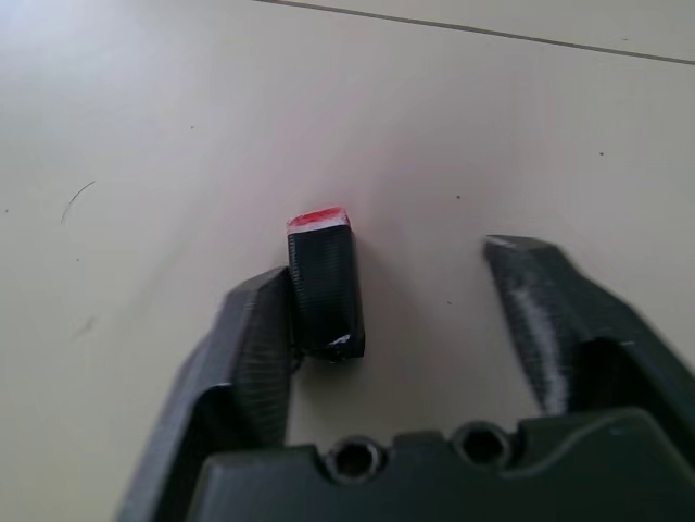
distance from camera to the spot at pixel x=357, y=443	0.06 metres
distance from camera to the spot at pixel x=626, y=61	0.14 metres
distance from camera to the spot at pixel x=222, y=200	0.12 metres
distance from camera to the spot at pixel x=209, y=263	0.11 metres
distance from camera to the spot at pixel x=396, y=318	0.10 metres
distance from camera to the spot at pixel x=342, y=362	0.10 metres
